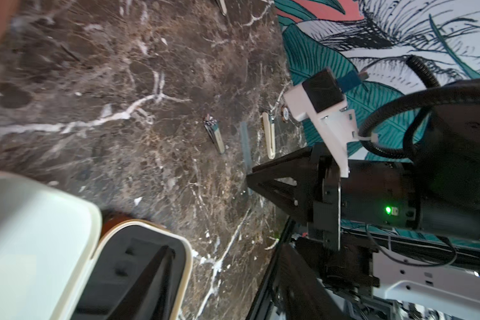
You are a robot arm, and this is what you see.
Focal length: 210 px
how far in front of the tool tip is the clipper near 215,137, along the approach
[1] 11.5 centimetres
[2] 19.6 centimetres
2
Is the clipper near 215,137 to the gripper's left or to its right?
[1] right
[2] left
2
